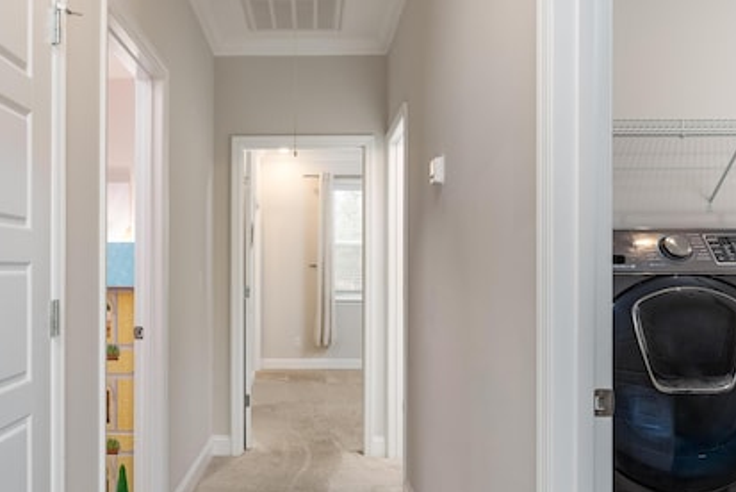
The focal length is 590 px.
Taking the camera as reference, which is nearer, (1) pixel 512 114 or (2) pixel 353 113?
(1) pixel 512 114

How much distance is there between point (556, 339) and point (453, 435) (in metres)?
1.00

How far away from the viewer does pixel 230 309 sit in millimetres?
3914

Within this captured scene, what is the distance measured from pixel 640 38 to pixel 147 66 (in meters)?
1.90

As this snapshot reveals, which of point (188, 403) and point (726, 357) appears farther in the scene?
point (188, 403)

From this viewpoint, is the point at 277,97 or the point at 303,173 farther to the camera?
the point at 303,173

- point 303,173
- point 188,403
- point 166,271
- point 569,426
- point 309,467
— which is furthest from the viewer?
point 303,173

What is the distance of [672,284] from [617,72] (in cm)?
87

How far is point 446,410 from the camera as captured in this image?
2308mm

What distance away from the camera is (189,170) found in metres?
3.24

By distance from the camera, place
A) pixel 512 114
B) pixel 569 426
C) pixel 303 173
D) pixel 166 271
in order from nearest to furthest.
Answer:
pixel 569 426 → pixel 512 114 → pixel 166 271 → pixel 303 173

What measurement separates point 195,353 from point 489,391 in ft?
6.73

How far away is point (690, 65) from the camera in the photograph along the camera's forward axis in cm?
227

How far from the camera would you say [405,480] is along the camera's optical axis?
10.5ft

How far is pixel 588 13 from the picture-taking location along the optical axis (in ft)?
4.44

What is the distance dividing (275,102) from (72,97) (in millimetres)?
2481

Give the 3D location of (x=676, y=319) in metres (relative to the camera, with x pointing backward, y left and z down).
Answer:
(-1.69, -0.82, 0.21)

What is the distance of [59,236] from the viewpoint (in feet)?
4.94

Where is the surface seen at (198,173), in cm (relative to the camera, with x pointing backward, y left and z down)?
(-349, 102, -43)

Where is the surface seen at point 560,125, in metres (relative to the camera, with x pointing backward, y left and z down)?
(-1.35, -0.41, -0.25)

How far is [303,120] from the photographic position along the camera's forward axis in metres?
4.05

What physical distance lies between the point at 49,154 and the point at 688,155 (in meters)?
2.10

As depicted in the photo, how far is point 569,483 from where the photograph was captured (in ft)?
4.22
